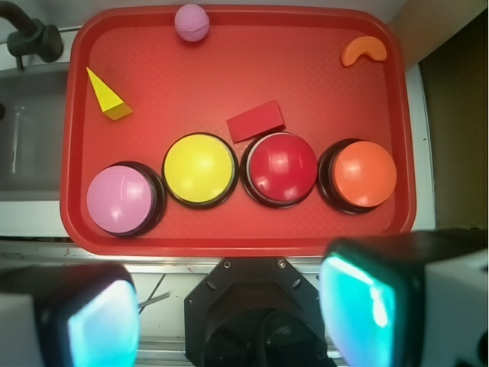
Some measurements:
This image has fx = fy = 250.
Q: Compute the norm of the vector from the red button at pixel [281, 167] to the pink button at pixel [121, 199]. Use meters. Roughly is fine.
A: About 0.17 meters apart.
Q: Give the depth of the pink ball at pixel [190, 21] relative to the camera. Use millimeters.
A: 274 millimeters.
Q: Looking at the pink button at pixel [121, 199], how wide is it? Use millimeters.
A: My estimate is 69 millimeters.
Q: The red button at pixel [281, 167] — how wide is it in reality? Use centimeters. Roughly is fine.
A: I'd estimate 8 centimeters.
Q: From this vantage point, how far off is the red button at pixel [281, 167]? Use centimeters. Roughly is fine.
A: Close to 26 centimeters.
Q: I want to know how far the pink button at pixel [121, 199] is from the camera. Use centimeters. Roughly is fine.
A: 25 centimeters from the camera.
